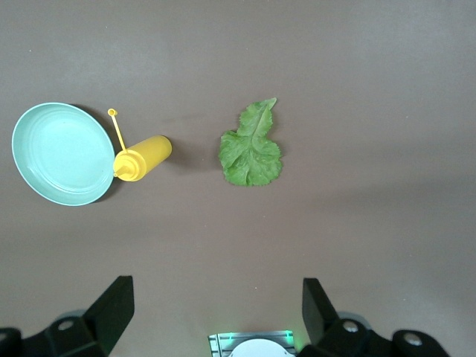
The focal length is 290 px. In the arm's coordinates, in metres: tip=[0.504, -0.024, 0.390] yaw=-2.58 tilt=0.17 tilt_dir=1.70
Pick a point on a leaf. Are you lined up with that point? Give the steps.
Leaf: at (248, 155)
Where the gripper would land: (246, 157)
Offset right in the image ~ 0.005 m
Offset up in the image ~ 0.004 m
Image right, in the arm's axes = (cos(yaw), sin(yaw)) = (cos(-2.58), sin(-2.58)) = (-0.846, -0.533)
Image up, in the arm's axes = (-sin(yaw), cos(yaw)) = (0.533, -0.846)
Move = offset right * image right + offset up * image up = 0.005 * (-0.846, -0.533) + 0.004 * (0.533, -0.846) = (-0.002, -0.006) m
Target = tip + move = (0.504, -0.024) + (-0.002, -0.006) = (0.502, -0.030) m
Distance to move = sqrt((-0.002)**2 + (-0.006)**2) = 0.006 m
Lined up (within 0.02 m)? 0.006 < 0.02, so yes
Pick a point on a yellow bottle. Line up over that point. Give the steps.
Yellow bottle: at (136, 160)
Where the gripper would land: (246, 157)
Offset right in the image ~ -0.149 m
Offset up in the image ~ 0.023 m
Image right, in the arm's axes = (cos(yaw), sin(yaw)) = (cos(-2.58), sin(-2.58)) = (-0.846, -0.533)
Image up, in the arm's axes = (-sin(yaw), cos(yaw)) = (0.533, -0.846)
Move = offset right * image right + offset up * image up = -0.149 * (-0.846, -0.533) + 0.023 * (0.533, -0.846) = (0.138, 0.060) m
Target = tip + move = (0.504, -0.024) + (0.138, 0.060) = (0.642, 0.036) m
Distance to move = sqrt(0.138**2 + 0.060**2) = 0.150 m
Already lined up (within 0.02 m)? 0.150 >= 0.02, so no
